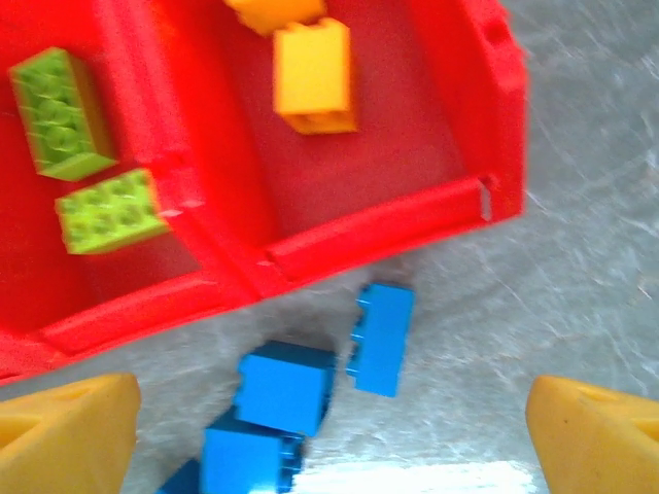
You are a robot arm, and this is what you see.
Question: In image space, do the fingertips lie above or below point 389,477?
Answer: above

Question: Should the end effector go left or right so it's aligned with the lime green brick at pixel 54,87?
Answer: left

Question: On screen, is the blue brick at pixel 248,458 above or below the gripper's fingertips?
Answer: below

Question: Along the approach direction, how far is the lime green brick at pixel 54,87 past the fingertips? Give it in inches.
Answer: 6.4 inches

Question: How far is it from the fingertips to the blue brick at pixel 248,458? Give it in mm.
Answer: 121 millimeters

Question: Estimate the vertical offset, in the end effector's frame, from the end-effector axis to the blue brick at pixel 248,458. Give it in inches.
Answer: 3.9 inches down

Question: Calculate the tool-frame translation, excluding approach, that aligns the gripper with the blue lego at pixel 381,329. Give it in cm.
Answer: 2.0 centimeters to the right, 3.8 centimeters down

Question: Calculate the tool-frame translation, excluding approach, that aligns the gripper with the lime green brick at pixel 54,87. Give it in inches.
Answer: 6.0 inches to the left, 2.1 inches up

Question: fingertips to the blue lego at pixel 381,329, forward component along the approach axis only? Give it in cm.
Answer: 7.3 centimeters

